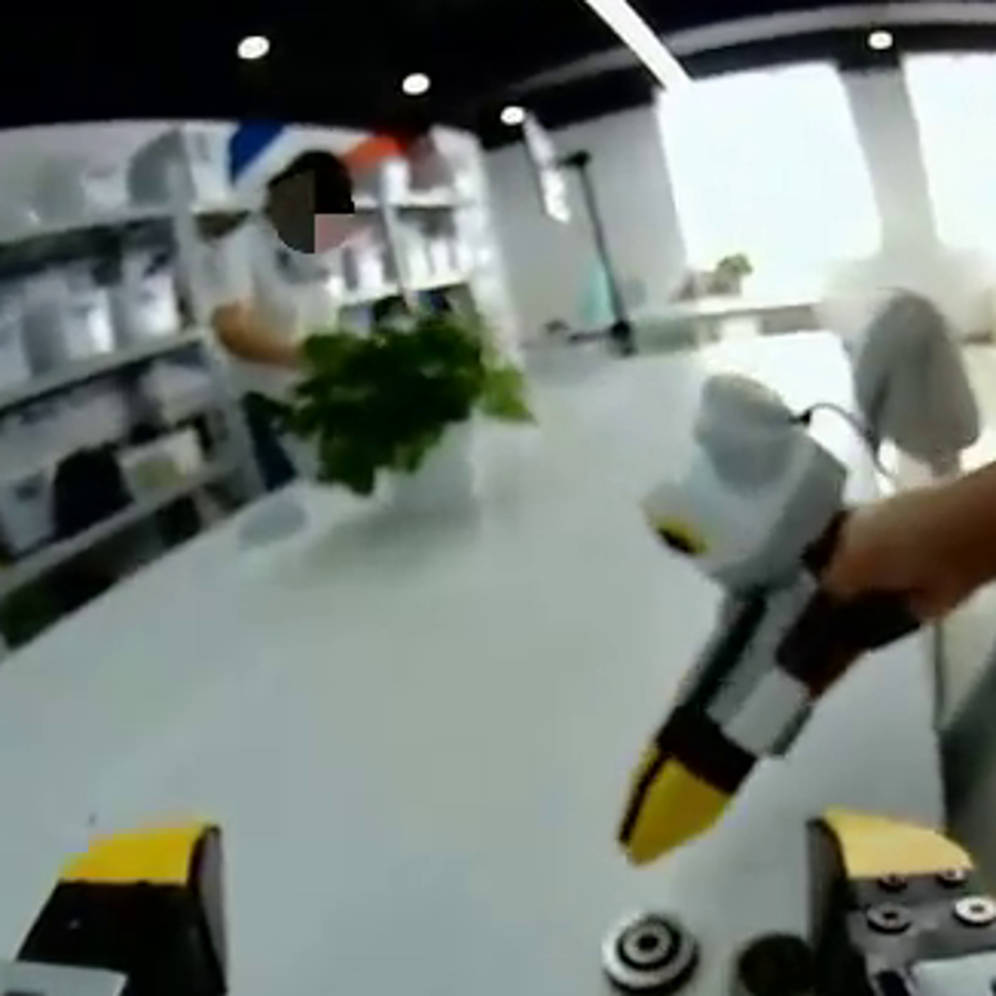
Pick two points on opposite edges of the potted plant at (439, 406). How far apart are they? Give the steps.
Real size ~ 33.1 cm
Opposite edges: (291, 406), (527, 406)
Size in pixels = 527 - 291 = 236 px
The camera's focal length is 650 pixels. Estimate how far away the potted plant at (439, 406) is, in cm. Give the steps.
Distance = focal length * real size / size in pixels = 650 * 33.1 / 236 = 91.2 cm
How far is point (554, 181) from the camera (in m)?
1.945
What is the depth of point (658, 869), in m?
0.301
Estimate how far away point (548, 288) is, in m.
4.893
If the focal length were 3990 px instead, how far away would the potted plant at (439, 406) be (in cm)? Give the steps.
Distance = focal length * real size / size in pixels = 3990 * 33.1 / 236 = 559.6 cm
